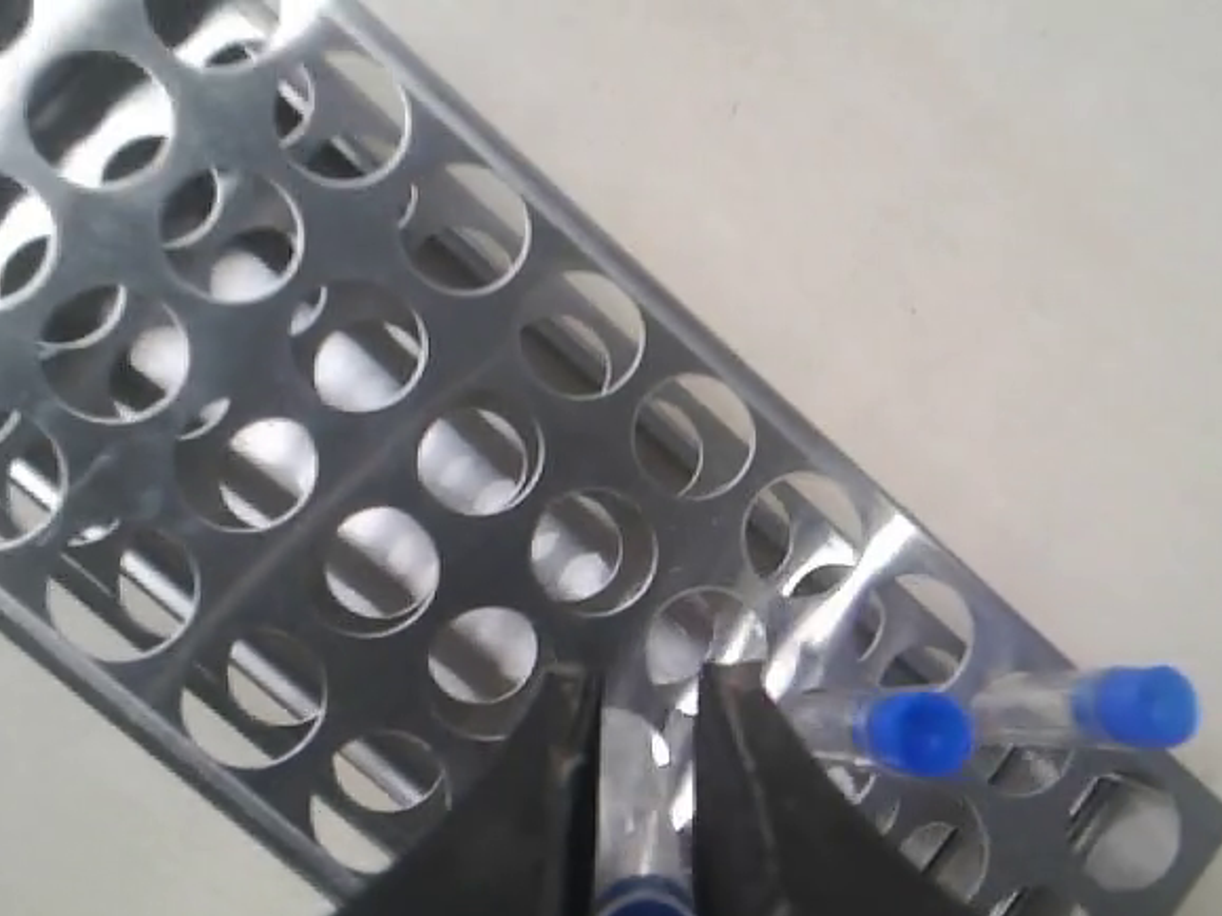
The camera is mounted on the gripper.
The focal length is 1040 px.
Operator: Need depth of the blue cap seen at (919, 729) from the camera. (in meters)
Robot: 0.145
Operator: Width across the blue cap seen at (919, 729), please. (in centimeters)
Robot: 1.1
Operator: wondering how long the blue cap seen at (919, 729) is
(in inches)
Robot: 0.7
